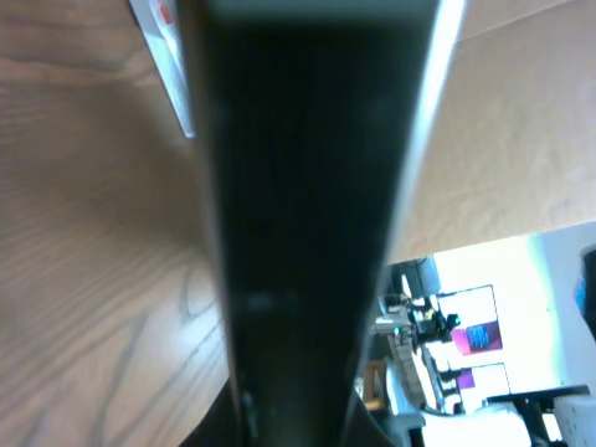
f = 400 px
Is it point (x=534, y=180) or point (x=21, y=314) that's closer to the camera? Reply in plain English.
Between point (x=21, y=314) and point (x=534, y=180), the nearer to the camera turns out to be point (x=21, y=314).
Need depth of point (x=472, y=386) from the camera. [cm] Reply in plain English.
Point (x=472, y=386) has a depth from the camera of 297.0 centimeters.
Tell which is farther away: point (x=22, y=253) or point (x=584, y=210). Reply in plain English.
Between point (x=22, y=253) and point (x=584, y=210), the greater distance from the camera belongs to point (x=584, y=210).
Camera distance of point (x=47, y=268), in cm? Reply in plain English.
The range from the camera to point (x=47, y=268) is 24.9 centimeters.
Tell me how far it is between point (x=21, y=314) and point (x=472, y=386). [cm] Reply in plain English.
In the real scene, point (x=21, y=314) and point (x=472, y=386) are separated by 330.6 centimeters, point to point.
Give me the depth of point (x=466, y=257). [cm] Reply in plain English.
From the viewpoint of this photo, point (x=466, y=257) is 280.0 centimeters away.
